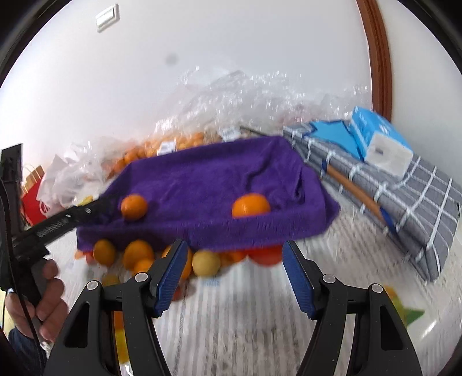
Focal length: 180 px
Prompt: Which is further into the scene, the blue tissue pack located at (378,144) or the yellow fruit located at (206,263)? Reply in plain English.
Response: Between the blue tissue pack located at (378,144) and the yellow fruit located at (206,263), the greater distance from the camera belongs to the blue tissue pack.

